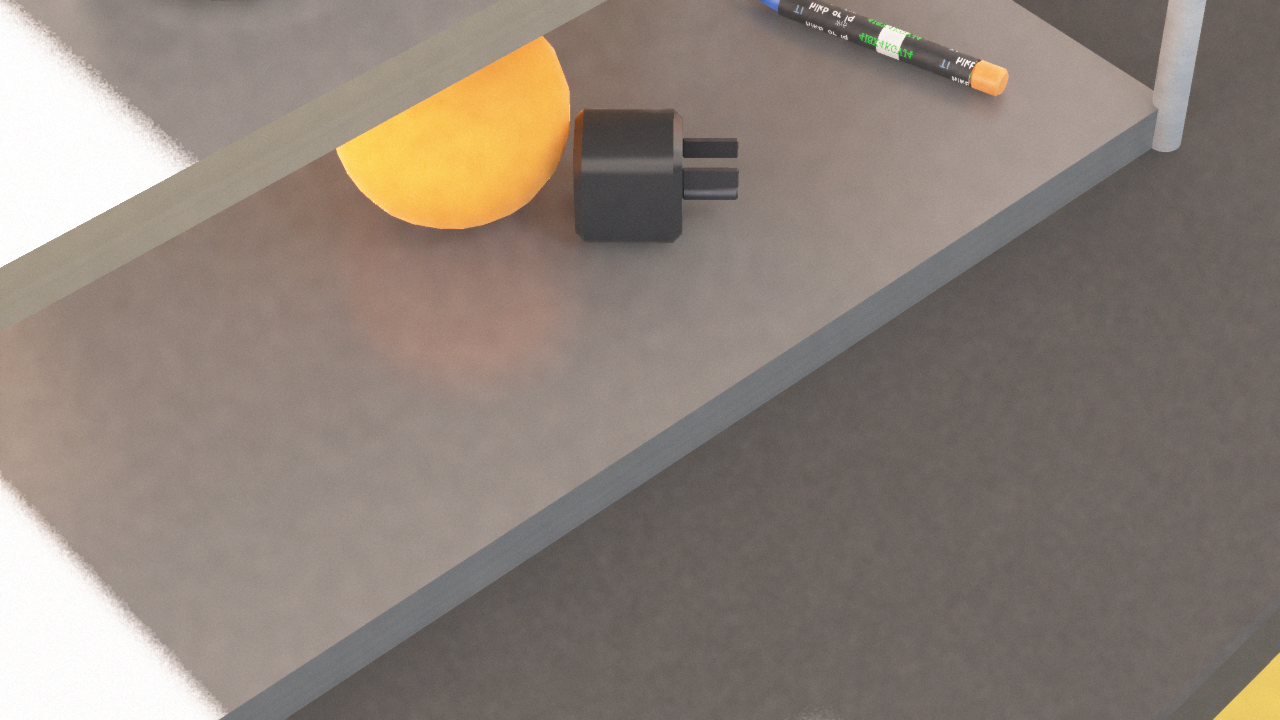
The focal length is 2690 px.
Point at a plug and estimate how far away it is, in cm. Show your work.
Position in the image: (642, 174)
Opposite edges: (573, 175), (738, 175)
Size in the image = 738 − 573 = 165 px
Actual size ≈ 4.7 cm
Depth = focal length × actual size / size in the image = 2690 × 4.7 / 165 = 76.6 cm
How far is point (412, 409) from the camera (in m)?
0.73
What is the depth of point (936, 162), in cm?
79.7
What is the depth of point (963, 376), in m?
0.76
